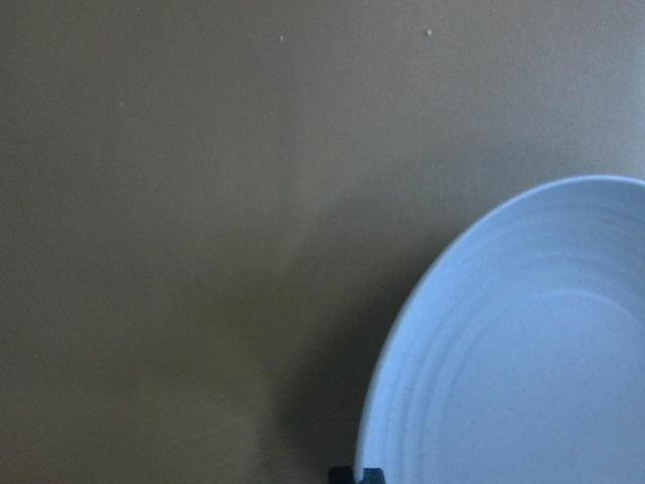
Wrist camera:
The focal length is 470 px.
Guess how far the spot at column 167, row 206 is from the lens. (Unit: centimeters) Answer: The spot at column 167, row 206 sits about 18.2 cm away.
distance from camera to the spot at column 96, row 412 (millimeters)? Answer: Somewhere near 176 mm.
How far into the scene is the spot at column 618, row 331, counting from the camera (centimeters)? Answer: 21.3 cm, roughly.
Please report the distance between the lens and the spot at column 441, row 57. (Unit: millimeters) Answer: Roughly 209 mm from the viewpoint.
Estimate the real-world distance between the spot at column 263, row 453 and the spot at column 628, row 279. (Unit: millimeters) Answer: That's roughly 178 mm.
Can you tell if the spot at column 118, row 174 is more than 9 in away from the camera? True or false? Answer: False
